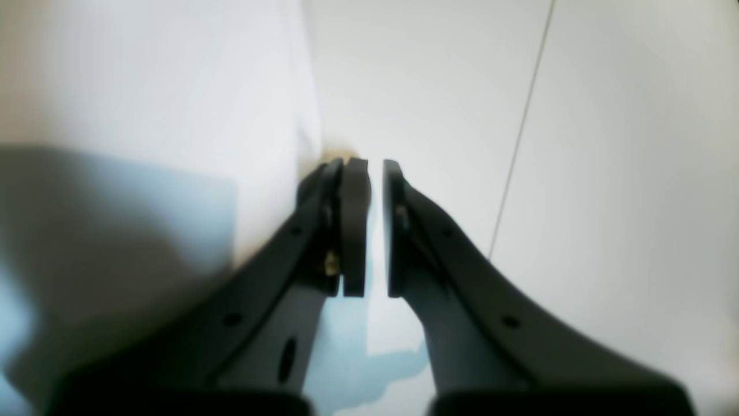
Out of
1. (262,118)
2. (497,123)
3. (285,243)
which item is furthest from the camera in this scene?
(497,123)

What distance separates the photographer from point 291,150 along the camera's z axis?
0.374ft

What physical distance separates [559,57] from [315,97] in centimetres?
15.1

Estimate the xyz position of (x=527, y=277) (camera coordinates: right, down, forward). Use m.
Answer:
(0.089, 0.039, 0.178)

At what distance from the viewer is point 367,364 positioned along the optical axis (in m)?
0.136

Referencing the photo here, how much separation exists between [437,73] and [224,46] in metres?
0.087

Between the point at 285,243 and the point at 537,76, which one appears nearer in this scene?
the point at 285,243

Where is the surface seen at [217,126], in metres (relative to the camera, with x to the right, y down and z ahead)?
(-0.050, -0.026, 0.102)

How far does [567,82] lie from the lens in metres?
0.185

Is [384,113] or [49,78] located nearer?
[49,78]

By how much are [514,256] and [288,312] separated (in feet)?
0.464

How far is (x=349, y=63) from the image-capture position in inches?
4.77

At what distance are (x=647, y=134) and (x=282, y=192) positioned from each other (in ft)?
0.895

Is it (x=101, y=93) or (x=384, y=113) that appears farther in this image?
(x=384, y=113)

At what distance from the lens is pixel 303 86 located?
0.374 ft

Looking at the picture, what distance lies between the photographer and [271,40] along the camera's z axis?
10.8 cm

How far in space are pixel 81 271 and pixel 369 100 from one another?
0.356 feet

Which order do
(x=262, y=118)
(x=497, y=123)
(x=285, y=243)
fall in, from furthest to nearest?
1. (x=497, y=123)
2. (x=262, y=118)
3. (x=285, y=243)

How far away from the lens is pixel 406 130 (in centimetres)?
13.4

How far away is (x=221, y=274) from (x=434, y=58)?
0.402 feet

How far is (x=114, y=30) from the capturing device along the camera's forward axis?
89 millimetres

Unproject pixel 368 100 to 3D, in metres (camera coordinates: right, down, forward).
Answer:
(-0.001, -0.043, 0.126)

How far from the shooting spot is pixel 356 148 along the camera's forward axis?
125 millimetres
